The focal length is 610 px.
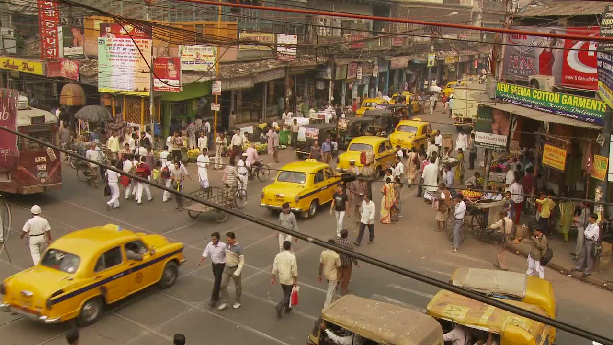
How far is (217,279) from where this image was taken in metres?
11.6

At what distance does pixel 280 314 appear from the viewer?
37.5 feet

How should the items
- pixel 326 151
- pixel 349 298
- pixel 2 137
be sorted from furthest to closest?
pixel 326 151 > pixel 2 137 > pixel 349 298

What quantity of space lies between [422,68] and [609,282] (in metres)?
47.8

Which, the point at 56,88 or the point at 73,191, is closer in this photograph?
the point at 73,191

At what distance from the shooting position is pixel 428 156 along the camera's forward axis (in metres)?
22.4

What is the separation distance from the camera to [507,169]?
21.2 meters

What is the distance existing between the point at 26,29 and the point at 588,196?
3231 centimetres

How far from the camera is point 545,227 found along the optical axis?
16359 mm

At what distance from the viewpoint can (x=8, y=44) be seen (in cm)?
3319

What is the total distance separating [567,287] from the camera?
13.6m

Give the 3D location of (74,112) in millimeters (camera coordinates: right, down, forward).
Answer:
(-11230, -2886, 29312)

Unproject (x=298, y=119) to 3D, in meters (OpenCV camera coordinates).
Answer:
(-0.41, -2.63, 29.84)

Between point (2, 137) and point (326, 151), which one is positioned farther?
point (326, 151)

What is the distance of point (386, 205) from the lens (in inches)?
689

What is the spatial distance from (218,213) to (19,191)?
5853mm

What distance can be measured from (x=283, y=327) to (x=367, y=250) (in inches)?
195

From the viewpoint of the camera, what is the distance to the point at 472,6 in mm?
68438

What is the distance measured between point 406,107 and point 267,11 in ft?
36.1

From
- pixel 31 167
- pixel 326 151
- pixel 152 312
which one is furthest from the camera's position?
pixel 326 151

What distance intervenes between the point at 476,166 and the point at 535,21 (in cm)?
688

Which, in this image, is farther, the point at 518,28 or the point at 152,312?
the point at 518,28

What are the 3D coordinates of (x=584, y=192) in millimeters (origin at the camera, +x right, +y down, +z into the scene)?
(8133, 582, 17750)
